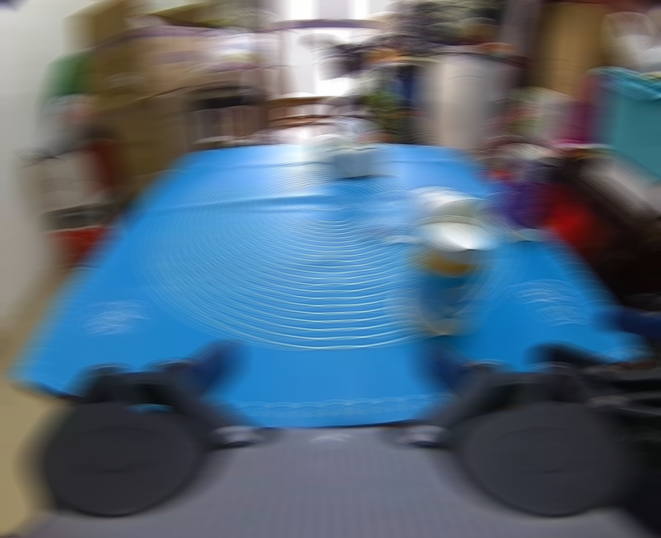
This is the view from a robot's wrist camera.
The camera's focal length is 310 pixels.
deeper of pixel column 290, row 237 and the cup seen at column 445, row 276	pixel column 290, row 237
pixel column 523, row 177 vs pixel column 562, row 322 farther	pixel column 523, row 177
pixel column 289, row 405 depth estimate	0.204 m
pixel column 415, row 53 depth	1.628 m
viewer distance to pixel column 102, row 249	0.365 m
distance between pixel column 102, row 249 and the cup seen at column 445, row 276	0.447 m
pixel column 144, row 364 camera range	0.222 m
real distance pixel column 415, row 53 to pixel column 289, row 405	2.182 m
